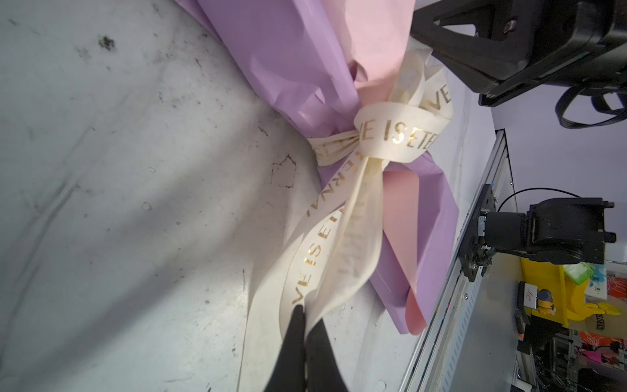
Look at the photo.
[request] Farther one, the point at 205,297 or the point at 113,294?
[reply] The point at 205,297.
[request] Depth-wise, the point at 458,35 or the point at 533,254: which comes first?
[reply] The point at 458,35.
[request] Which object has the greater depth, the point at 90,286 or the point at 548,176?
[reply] The point at 548,176.
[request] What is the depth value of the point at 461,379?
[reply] 366 mm.
